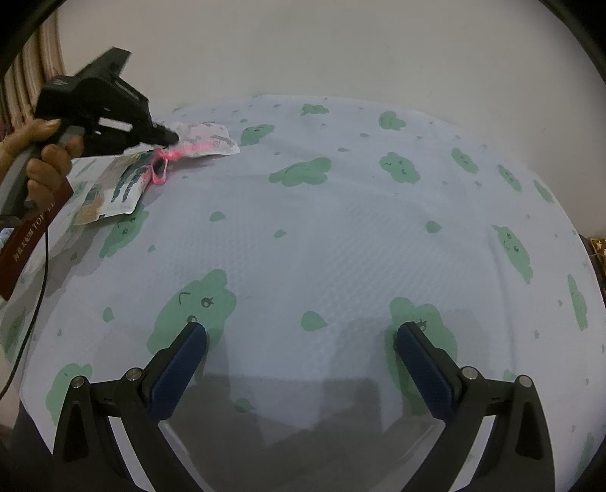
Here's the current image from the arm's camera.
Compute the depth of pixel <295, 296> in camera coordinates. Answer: Around 5.5 inches.
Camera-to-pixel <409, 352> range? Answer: Estimated at 3.7 inches.
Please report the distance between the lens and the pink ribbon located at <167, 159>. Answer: I'd say 8.3 inches.
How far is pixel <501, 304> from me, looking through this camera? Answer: Roughly 4.8 inches.
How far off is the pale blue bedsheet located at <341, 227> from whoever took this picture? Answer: Its depth is about 6.7 inches.
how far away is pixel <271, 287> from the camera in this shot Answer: 5.6 inches.
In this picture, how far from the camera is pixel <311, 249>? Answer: Roughly 6.3 inches.
